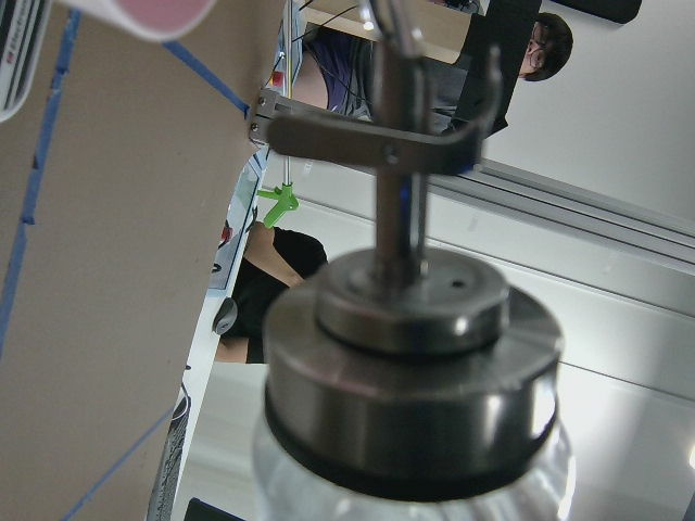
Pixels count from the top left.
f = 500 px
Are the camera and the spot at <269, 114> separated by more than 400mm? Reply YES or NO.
YES
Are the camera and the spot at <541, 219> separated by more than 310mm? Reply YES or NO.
YES
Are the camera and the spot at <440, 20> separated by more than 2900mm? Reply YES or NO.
NO
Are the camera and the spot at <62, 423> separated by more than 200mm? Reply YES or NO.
YES
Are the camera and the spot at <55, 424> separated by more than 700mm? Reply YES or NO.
NO
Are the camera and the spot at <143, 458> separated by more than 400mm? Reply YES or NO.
YES
